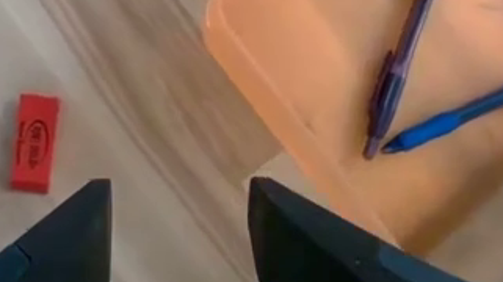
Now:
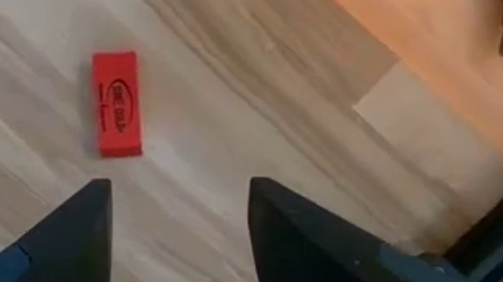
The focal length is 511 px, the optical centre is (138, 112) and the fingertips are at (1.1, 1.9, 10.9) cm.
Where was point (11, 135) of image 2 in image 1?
out of view
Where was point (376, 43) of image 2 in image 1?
[265, 128]
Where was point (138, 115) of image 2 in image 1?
[51, 155]
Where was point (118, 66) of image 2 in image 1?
[41, 108]
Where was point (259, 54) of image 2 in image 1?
[167, 121]
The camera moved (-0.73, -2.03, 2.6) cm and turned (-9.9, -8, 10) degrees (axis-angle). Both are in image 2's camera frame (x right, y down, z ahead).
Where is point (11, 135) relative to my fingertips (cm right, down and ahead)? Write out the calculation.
In image 1: out of view, so can't triangulate
Depth ≈ 24.2 cm
Right of the camera = (x − centre x) × depth / focal length = (11 − 138) × 24.2 / 511 = -6.0 cm
Down from the camera = (y − centre y) × depth / focal length = (135 − 112) × 24.2 / 511 = 1.1 cm
Offset = (right, down, depth) − fingertips = (-6.0, 1.1, 24.2) − (1.1, 1.9, 10.9) = (-7.1, -0.8, 13.3) cm
Would the fingertips close on that exact spot? no
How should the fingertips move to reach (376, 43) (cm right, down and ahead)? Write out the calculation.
In image 1: (265, 128)
Lens distortion: small
Corrected for the turn = (265, 128) rotated by (9.9, 8, -10) degrees = (339, 8)
Parallax in x = 339 − 376 = -37 px
Pixels from centre = 339 − 138 = 201 px
Depth = (focal length × move right − pixels from centre × move ahead) / parallax = (511 × (-0.73) − 201 × 2.6) / (-37) = (-373.03 − 522.6) / (-37) = -895.63 / (-37) = 24.2 cm
Right of the camera = (x − centre x) × depth / focal length = (376 − 138) × 24.2 / 511 = 11.3 cm
Down from the camera = (y − centre y) × depth / focal length = (43 − 112) × 24.2 / 511 = -3.3 cm
Offset = (right, down, depth) − fingertips = (11.3, -3.3, 24.2) − (1.1, 1.9, 10.9) = (10.2, -5.2, 13.3) cm
Would the fingertips close on that exact spot? no
